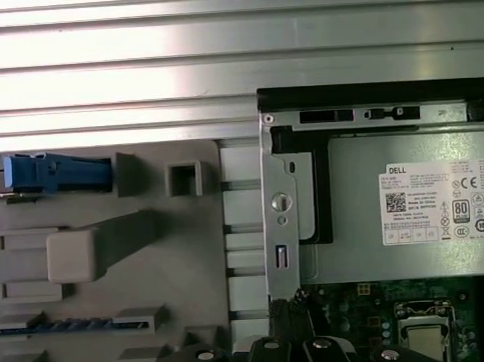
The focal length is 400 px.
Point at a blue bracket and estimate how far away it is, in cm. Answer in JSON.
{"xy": [37, 173], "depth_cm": 22.0}
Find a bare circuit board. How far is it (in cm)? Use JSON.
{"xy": [373, 313], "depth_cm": 34.2}
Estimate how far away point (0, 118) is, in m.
0.372
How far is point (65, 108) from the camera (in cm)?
37.1
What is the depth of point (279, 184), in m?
0.195
